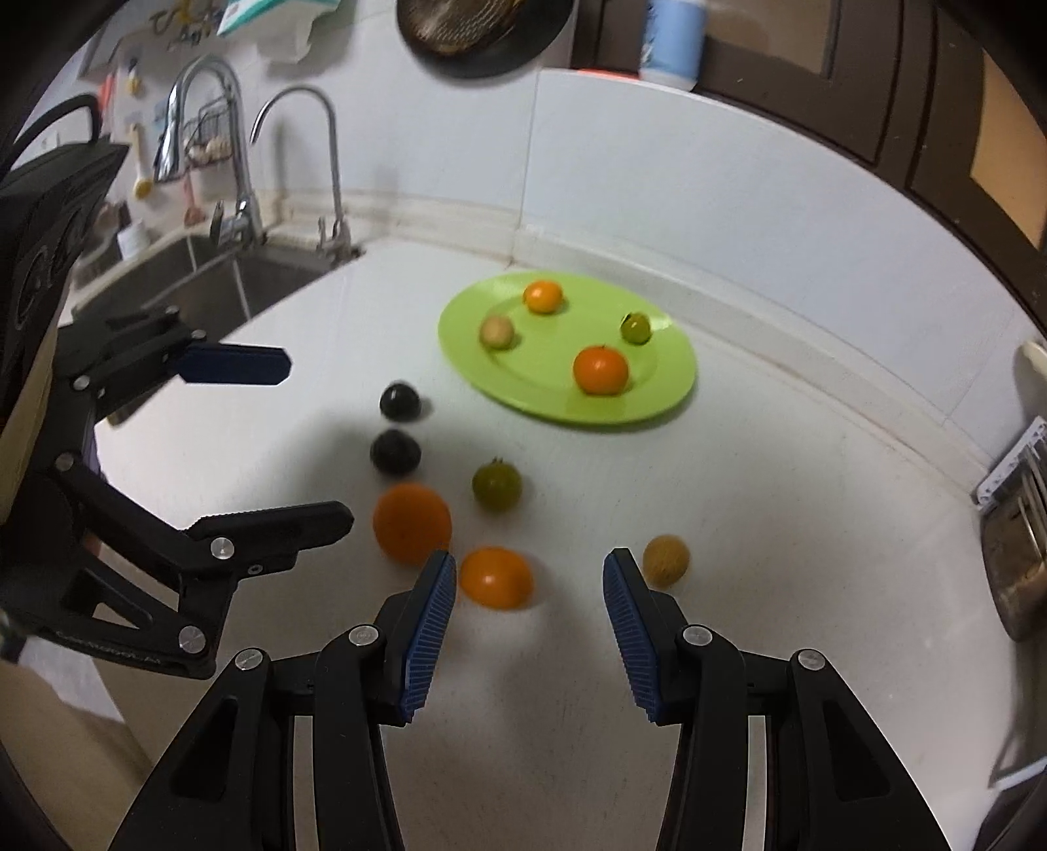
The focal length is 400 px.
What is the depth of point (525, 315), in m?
0.358
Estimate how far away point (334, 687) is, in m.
0.058
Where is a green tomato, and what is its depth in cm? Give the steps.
Position in the image: (496, 483)
Endpoints: (487, 464), (509, 509)
Size in pixels = √((509 − 487)² + (509 − 464)²) = 50 px
Actual size ≈ 2.7 cm
Depth = focal length × actual size ÷ size in pixels = 400 × 2.7 ÷ 50 = 21.6 cm
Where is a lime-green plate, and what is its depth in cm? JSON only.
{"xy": [532, 380], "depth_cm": 29.7}
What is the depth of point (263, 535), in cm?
9.5
